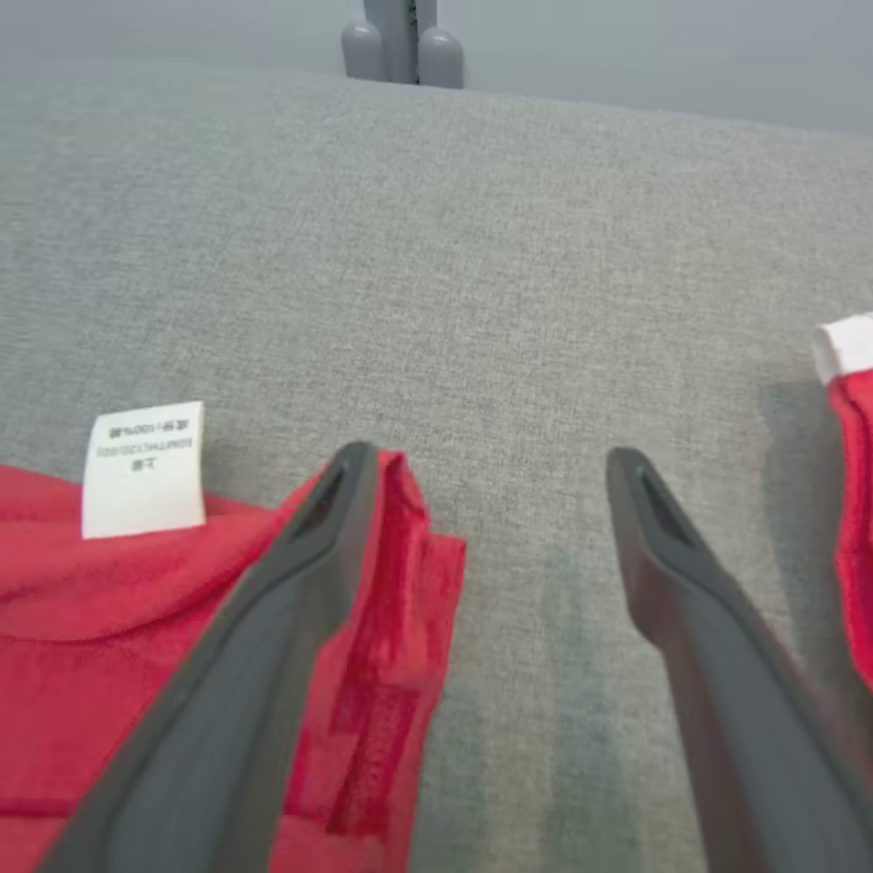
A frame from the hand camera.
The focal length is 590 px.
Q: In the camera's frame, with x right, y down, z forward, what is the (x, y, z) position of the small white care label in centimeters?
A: -7.9, 1.6, 13.0
